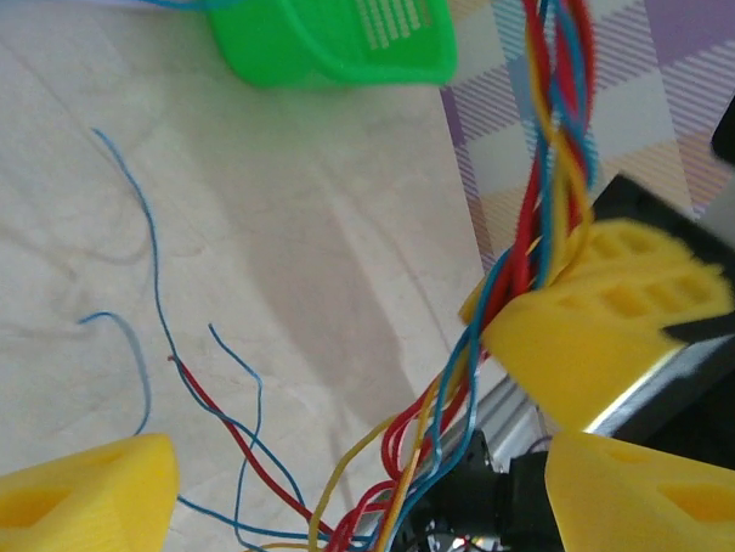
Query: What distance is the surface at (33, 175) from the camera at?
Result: Approx. 24.7 cm
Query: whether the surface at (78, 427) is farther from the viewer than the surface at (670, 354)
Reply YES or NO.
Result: YES
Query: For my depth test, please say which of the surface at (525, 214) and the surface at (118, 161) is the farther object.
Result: The surface at (118, 161)
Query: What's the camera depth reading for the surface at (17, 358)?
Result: Approx. 22.8 cm
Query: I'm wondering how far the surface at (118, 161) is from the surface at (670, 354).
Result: Approx. 29.6 cm
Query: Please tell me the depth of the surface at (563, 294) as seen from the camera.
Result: Approx. 10.8 cm
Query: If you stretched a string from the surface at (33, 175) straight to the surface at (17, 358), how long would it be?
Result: Approx. 9.6 cm
